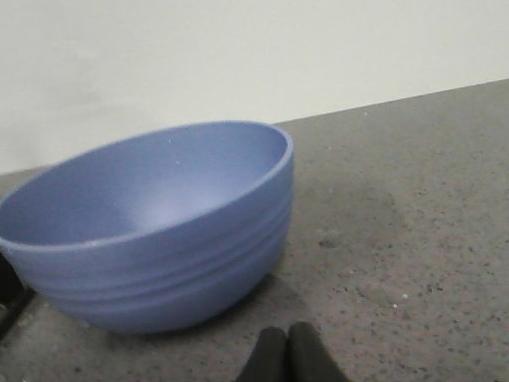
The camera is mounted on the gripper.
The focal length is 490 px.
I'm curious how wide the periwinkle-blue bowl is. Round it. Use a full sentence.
The span of the periwinkle-blue bowl from edge to edge is 5 inches.
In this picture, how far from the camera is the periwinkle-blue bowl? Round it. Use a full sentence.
The periwinkle-blue bowl appears at a camera distance of 7 inches.
